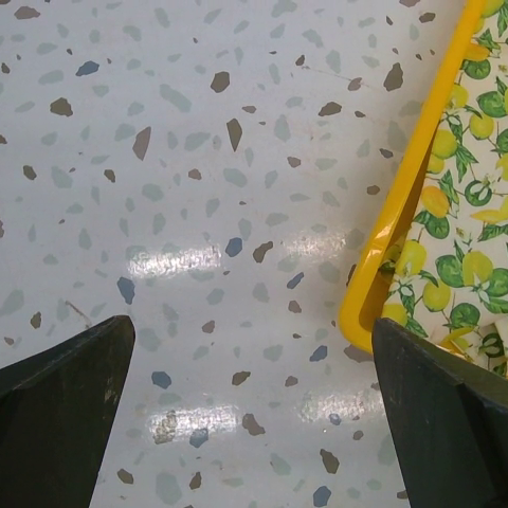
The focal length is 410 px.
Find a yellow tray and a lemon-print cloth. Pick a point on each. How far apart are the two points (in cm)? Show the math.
Yellow tray: at (367, 288), depth ≈ 25.3 cm
Lemon-print cloth: at (499, 279), depth ≈ 27.4 cm
Offset in the image plane ≈ 9.3 cm
Depth offset = 27.4 - 25.3 = 2.1 cm
Distance = √(offset in the image plane² + depth offset²) = √(9.3² + 2.1²) = 9.5 cm
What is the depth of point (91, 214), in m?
0.323
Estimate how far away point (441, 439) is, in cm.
9.0
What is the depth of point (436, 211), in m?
0.282
